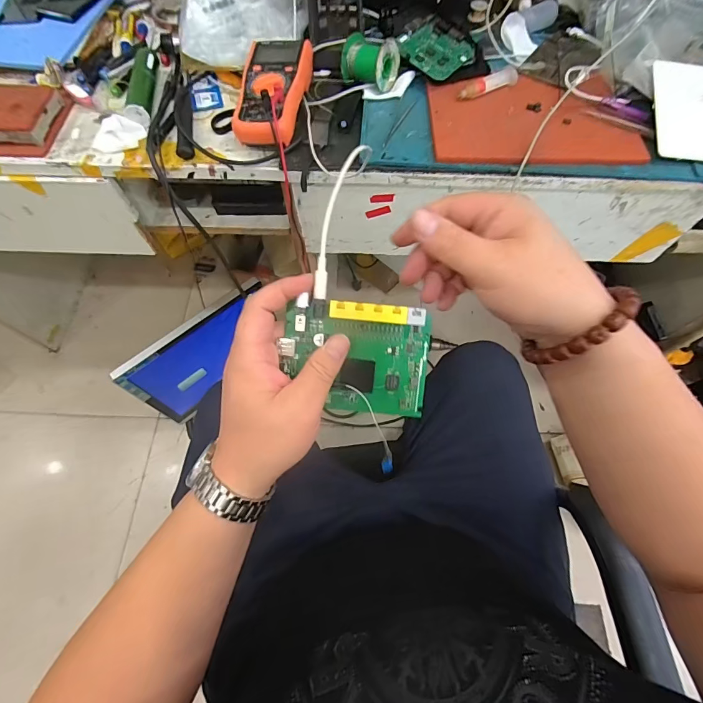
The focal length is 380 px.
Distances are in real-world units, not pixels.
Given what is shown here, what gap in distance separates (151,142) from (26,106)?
0.642 feet

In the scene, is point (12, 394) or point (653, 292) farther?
point (12, 394)

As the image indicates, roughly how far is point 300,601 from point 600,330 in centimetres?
37.9

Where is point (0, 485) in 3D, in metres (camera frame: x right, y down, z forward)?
(-1.100, 0.419, 1.190)

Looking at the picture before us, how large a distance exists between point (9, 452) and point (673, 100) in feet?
5.892

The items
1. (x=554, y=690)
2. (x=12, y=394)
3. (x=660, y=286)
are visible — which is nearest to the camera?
(x=554, y=690)

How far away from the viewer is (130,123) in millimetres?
552

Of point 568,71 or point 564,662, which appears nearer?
point 564,662

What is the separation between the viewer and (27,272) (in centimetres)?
114.4

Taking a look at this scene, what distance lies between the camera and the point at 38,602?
3.759 ft

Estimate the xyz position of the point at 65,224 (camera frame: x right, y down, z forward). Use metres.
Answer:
(-0.479, -0.212, 0.637)

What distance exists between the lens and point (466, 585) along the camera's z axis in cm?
41.8

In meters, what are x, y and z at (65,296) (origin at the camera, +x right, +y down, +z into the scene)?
(-0.973, -0.188, 1.294)

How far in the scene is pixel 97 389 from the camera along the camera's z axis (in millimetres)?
1288

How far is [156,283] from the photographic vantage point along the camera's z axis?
1.356m

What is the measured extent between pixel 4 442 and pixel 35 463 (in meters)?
0.110

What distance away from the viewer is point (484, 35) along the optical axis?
0.620m

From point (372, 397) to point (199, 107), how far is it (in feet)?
1.853

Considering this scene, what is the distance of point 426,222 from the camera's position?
24.2cm

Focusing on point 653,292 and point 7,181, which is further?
point 653,292

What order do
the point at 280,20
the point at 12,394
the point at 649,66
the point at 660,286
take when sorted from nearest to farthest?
the point at 649,66 < the point at 280,20 < the point at 660,286 < the point at 12,394

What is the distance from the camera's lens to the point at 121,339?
1.322m

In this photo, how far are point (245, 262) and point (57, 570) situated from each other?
3.745 feet
